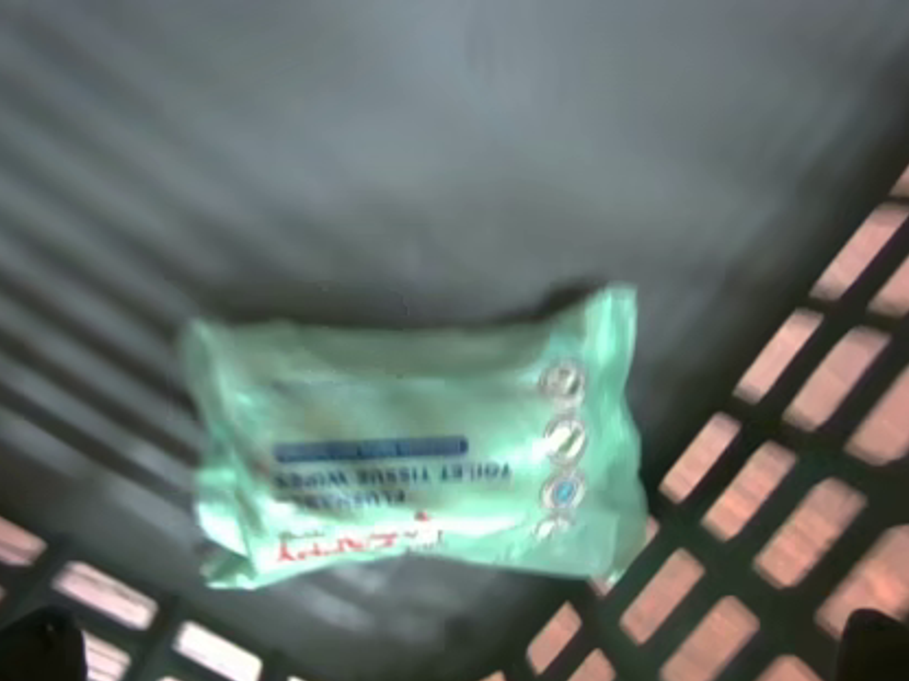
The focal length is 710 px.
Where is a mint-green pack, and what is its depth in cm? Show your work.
Location: (408, 441)
Edges: (202, 464), (637, 429)
Apparent size = √((637 - 202)² + (464 - 429)²) = 436 px
True size ≈ 12.3 cm
Depth = focal length · true size / apparent size = 710 · 12.3 / 436 = 20.0 cm
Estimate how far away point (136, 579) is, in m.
0.207
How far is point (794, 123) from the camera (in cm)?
21.5
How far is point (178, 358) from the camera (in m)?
0.207
